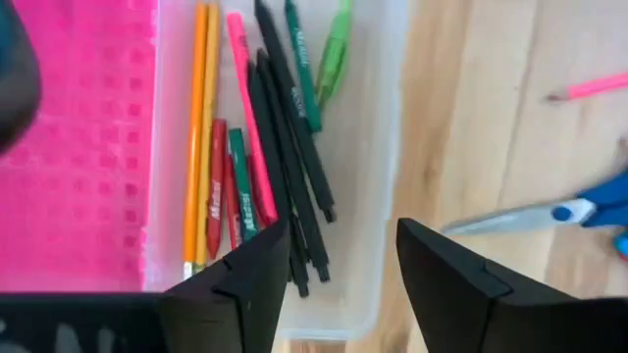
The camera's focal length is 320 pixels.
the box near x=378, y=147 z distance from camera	209 mm.
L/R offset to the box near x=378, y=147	Right 30 mm.
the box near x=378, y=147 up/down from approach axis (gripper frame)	Up 4 mm.
